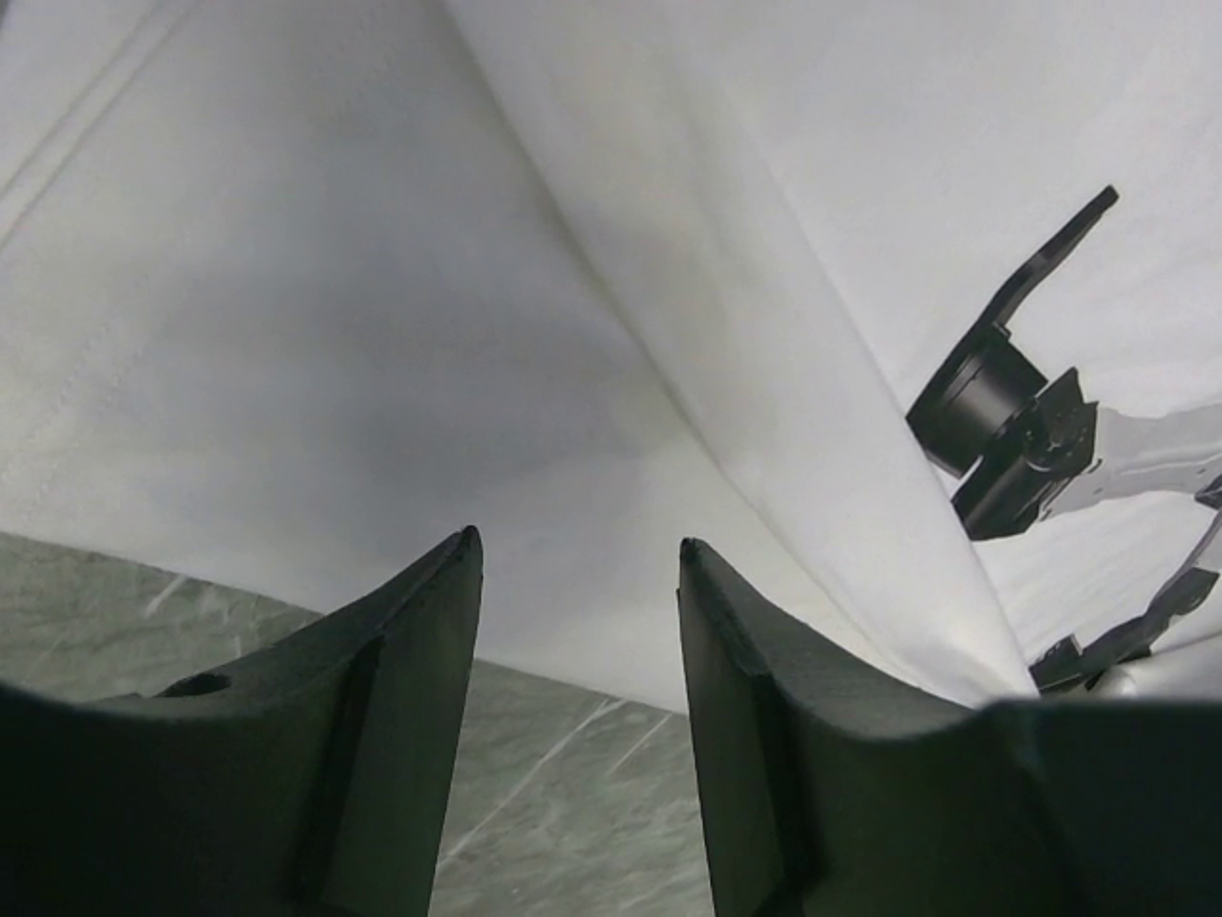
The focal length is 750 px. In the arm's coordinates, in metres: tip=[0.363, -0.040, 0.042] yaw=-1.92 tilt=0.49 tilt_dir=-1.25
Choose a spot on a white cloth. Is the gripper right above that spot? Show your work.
White cloth: at (371, 276)
Spot straight below the gripper: (531, 469)
Gap right in the picture: about -0.028 m
Gap up in the picture: about 0.050 m
Picture right, in the arm's axes = (cos(yaw), sin(yaw)) = (cos(-1.92), sin(-1.92)) = (-0.342, -0.940)
Picture up, in the arm's axes = (-sin(yaw), cos(yaw)) = (0.940, -0.342)
Move = gap right * picture right + gap up * picture up = -0.028 * (-0.342, -0.940) + 0.050 * (0.940, -0.342) = (0.057, 0.009) m
Target = tip + move = (0.363, -0.040) + (0.057, 0.009) = (0.420, -0.031) m
Distance to move = sqrt(0.057^2 + 0.009^2) = 0.058 m
Lined up (within 0.02 m)? 0.058 >= 0.02, so no
